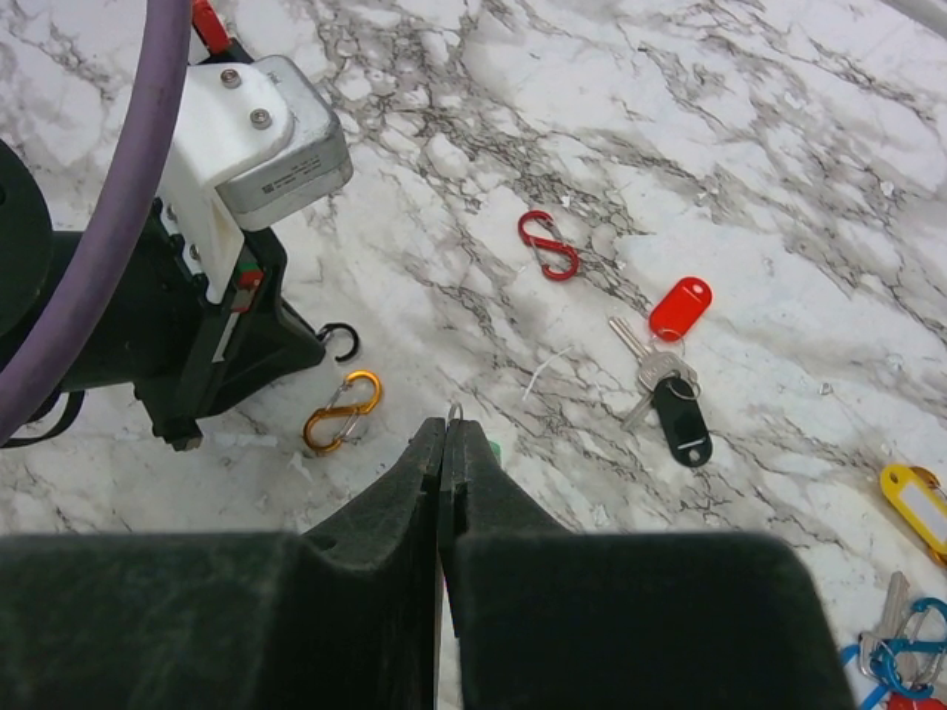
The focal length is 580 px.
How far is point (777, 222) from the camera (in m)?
0.36
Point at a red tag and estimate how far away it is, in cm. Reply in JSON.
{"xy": [688, 299], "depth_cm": 33.4}
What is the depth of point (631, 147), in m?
0.38
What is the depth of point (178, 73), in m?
0.10
